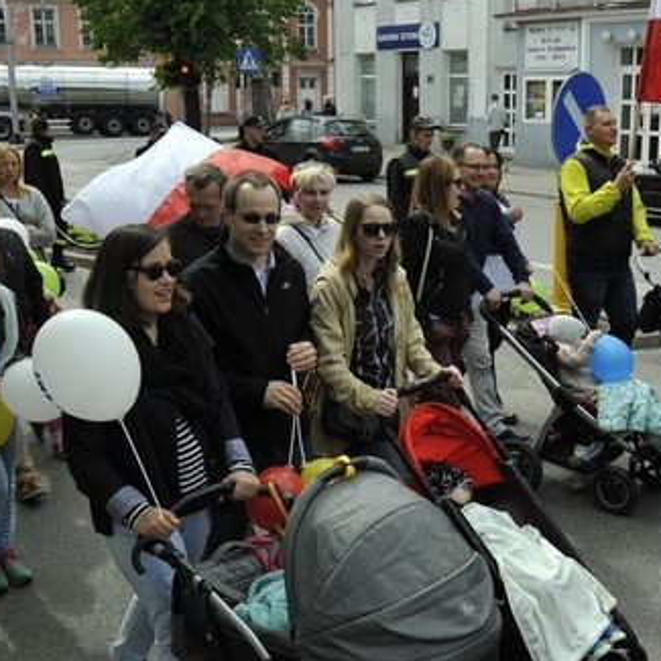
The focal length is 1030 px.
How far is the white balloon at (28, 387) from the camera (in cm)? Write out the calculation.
Edge pixels: (12, 364), (46, 423)
Real size ≈ 31.2 cm
Size in pixels = sqrt((46 - 12)^2 + (423 - 364)^2) = 68 px
Distance = focal length * real size / size in pixels = 1030 * 31.2 / 68 = 472.6 cm
